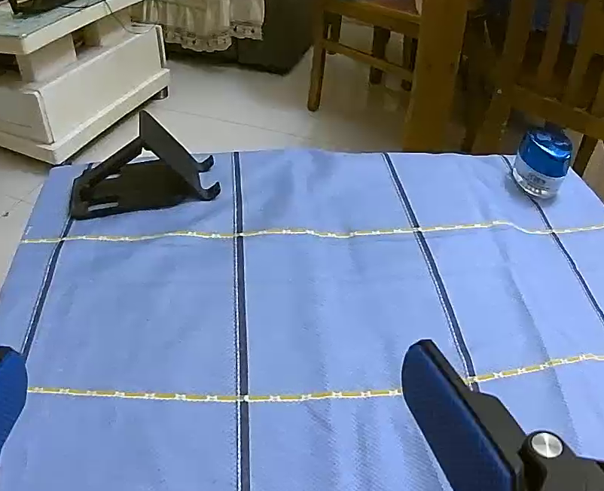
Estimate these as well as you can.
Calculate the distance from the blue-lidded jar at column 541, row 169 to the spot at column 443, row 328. 0.239 m
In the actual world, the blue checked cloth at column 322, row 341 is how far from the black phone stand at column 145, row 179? 0.246 m
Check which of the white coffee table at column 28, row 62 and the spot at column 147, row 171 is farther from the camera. The white coffee table at column 28, row 62
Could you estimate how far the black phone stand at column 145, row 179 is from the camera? 0.442 m
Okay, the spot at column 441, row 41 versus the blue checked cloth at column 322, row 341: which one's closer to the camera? The blue checked cloth at column 322, row 341
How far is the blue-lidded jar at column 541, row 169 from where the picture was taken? 0.457 m
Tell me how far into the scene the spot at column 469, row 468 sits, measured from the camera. 0.082 m
